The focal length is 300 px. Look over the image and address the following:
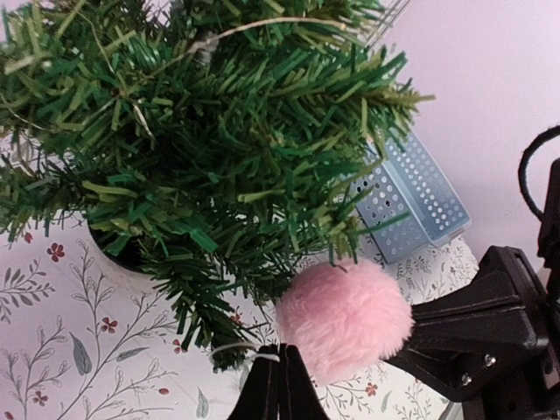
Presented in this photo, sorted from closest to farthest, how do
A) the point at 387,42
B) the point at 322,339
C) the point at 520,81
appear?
the point at 322,339 < the point at 520,81 < the point at 387,42

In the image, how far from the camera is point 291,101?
0.100m

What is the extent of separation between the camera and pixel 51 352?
165mm

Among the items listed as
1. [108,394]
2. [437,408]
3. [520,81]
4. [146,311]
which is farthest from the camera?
[520,81]

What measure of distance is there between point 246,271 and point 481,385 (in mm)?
132

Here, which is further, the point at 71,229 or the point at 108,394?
the point at 71,229

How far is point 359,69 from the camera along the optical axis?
0.092 m

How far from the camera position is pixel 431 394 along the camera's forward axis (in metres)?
0.316

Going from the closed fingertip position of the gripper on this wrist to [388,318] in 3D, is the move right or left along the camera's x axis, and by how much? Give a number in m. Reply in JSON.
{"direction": "right", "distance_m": 0.040}

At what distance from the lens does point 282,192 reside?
8.4cm

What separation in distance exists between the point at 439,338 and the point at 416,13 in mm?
801

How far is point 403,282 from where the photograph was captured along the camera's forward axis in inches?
16.07

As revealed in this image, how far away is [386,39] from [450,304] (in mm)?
793

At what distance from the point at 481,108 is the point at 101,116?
73.4 centimetres

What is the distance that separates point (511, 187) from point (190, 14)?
2.374ft

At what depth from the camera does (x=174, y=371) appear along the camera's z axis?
0.686ft

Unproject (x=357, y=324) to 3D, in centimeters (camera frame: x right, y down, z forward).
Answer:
(2.8, 4.1, 9.6)

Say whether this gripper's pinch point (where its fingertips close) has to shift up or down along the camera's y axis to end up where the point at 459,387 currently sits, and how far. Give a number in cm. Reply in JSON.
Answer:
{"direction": "down", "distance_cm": 4.2}

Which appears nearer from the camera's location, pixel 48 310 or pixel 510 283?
pixel 510 283

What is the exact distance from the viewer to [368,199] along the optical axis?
42.1 centimetres

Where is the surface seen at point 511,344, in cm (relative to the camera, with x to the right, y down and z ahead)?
(9.9, 5.9, 9.0)

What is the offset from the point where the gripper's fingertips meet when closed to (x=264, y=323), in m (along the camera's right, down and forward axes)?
(-0.013, 0.061, 0.180)

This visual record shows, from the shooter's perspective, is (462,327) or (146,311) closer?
(462,327)

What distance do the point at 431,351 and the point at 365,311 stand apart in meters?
0.068

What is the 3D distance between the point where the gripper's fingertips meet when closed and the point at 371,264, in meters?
0.048

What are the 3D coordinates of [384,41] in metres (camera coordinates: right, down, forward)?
(0.294, -0.451, 0.699)

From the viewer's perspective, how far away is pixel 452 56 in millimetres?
572
